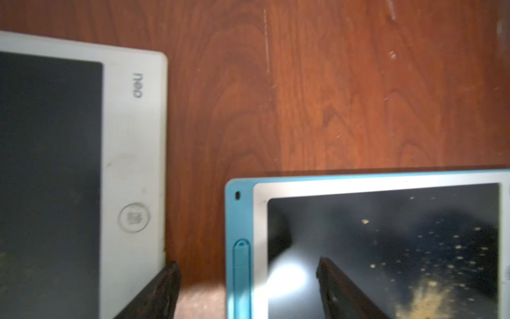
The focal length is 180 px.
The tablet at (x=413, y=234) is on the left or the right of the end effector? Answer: right
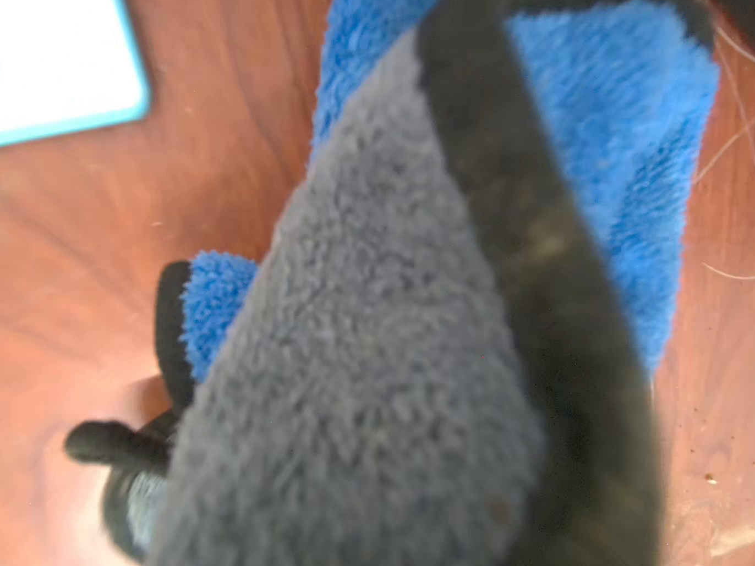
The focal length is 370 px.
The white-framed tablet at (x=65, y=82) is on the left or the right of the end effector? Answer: left
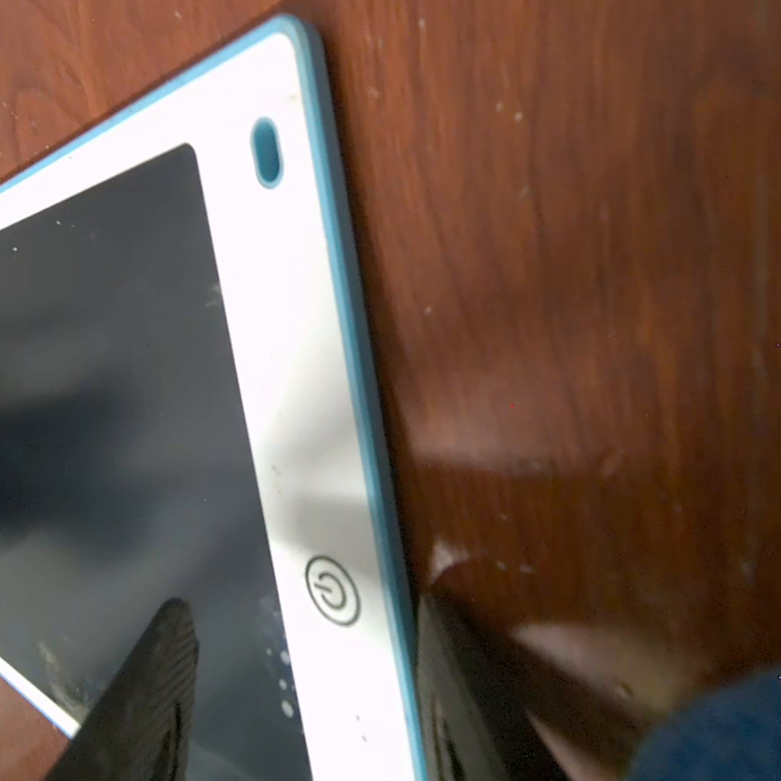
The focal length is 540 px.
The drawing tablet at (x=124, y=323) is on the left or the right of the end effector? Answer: left
